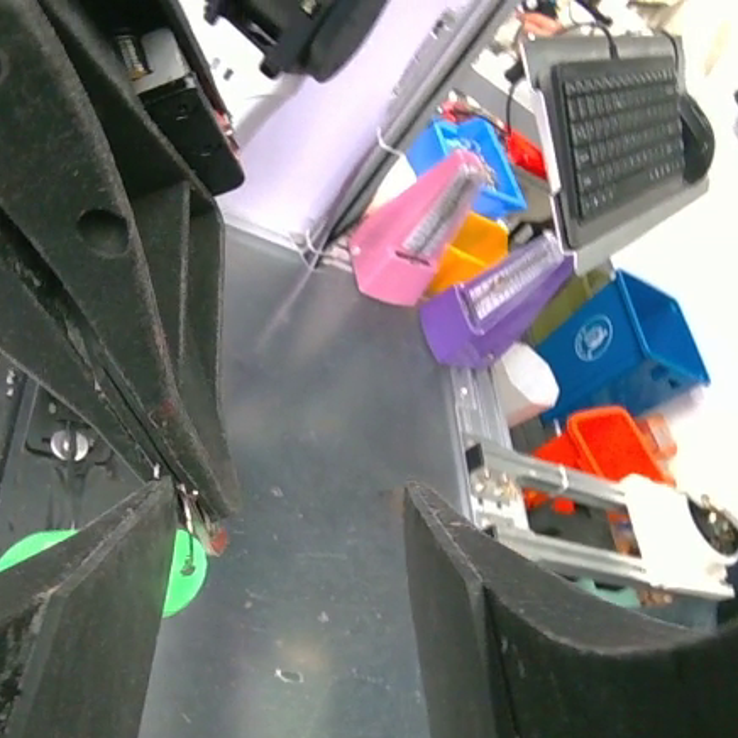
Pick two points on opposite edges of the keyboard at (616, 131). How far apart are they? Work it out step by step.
Real size ≈ 13.5 cm
Opposite edges: (611, 59), (623, 209)
Size in the image = √((623 − 611)² + (209 − 59)²) = 150 px
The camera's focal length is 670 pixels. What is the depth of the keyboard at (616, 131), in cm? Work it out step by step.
Depth = focal length × real size ÷ size in the image = 670 × 13.5 ÷ 150 = 60.3 cm
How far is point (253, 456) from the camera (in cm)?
66.0
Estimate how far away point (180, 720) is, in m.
0.503
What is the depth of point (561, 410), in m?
2.294
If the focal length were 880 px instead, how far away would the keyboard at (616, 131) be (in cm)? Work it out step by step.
Depth = focal length × real size ÷ size in the image = 880 × 13.5 ÷ 150 = 79.2 cm
